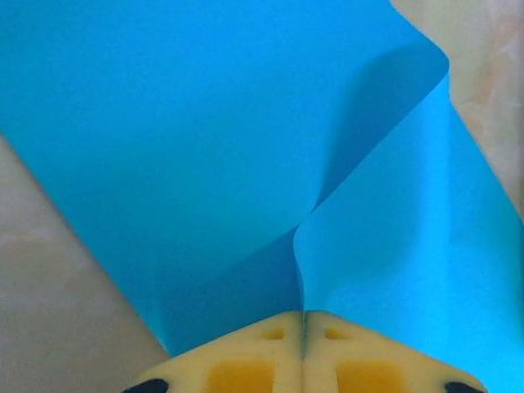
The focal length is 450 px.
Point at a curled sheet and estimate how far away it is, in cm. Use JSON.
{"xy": [199, 69], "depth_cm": 9.4}
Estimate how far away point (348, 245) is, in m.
0.103
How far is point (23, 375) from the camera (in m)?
0.077
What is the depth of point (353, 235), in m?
0.104
